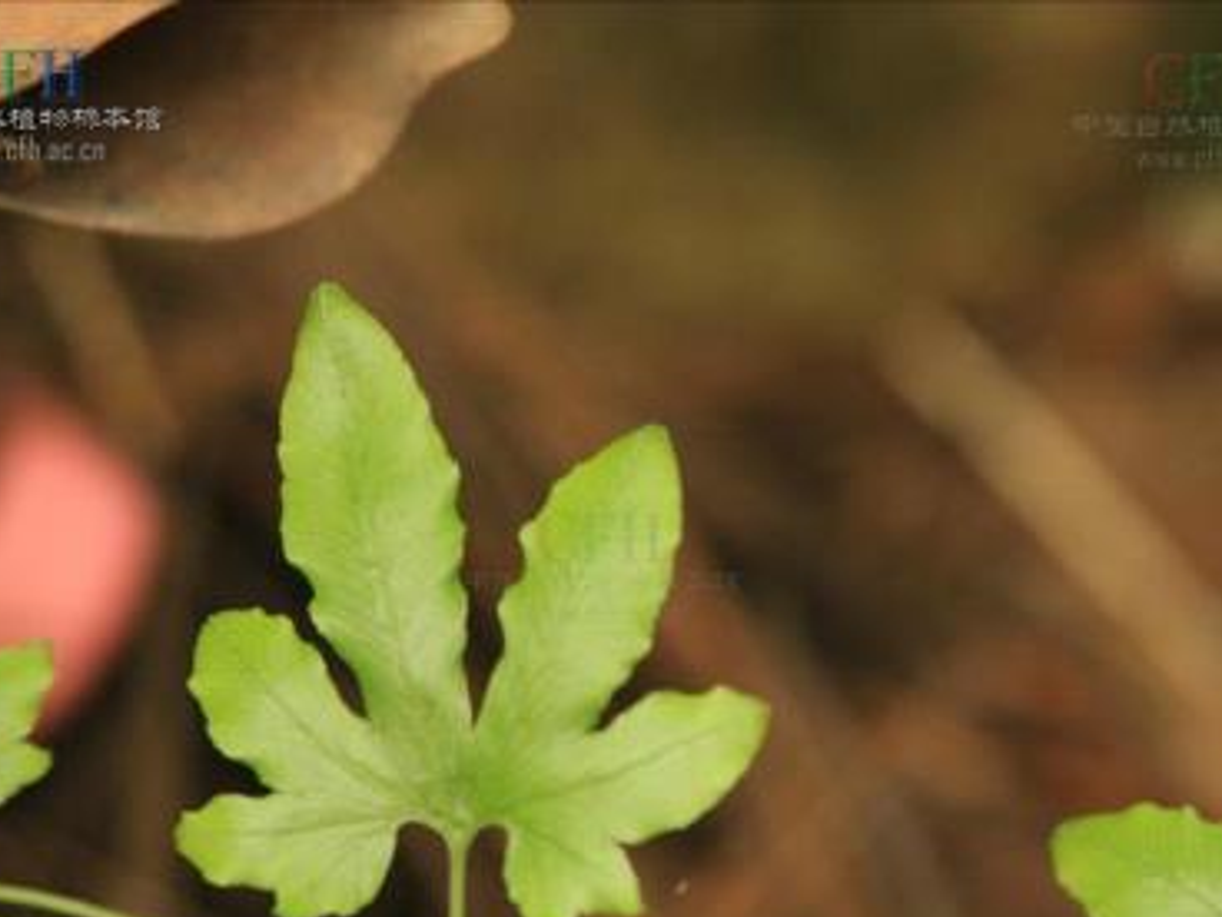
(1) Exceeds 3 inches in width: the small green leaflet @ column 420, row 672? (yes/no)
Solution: no
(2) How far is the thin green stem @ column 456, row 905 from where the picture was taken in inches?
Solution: 6.6 inches
